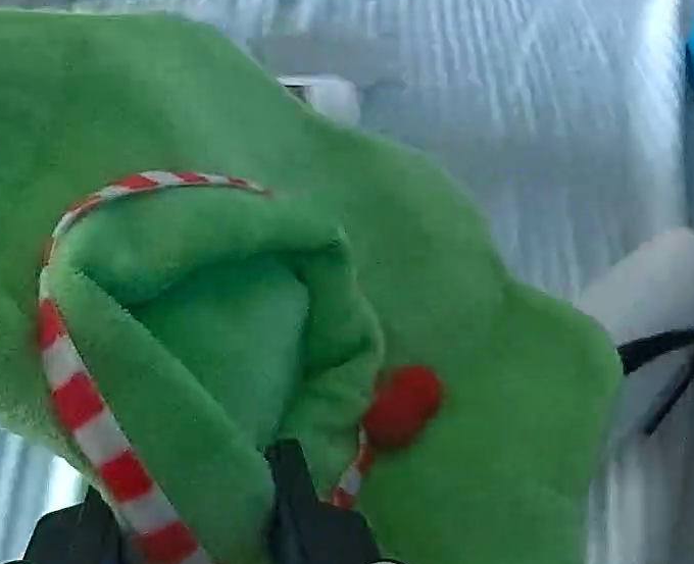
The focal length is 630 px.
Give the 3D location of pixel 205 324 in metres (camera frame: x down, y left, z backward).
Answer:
(0.008, 0.026, -0.115)

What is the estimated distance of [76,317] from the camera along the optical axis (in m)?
0.089

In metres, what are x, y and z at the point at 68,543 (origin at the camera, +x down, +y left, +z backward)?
(0.038, 0.039, -0.079)

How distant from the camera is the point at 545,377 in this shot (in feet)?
0.496

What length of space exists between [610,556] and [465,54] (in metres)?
0.223

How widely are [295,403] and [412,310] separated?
3.8cm

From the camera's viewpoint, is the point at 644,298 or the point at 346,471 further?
the point at 644,298

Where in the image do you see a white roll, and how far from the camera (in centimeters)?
(663, 271), 19.4 centimeters

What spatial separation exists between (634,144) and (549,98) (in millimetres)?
46

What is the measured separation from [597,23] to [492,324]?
0.256m

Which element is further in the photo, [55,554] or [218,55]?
[218,55]

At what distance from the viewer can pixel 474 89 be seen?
0.271 metres

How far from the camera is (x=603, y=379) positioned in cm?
15.6

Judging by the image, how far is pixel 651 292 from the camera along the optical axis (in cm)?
19.1

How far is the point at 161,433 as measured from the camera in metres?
0.090

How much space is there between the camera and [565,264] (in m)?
0.226

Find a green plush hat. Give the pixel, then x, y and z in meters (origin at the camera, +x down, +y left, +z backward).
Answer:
[51, 210], at (-0.013, 0.051, -0.100)

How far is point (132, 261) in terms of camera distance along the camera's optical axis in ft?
0.332

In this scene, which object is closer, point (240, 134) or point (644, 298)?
point (240, 134)
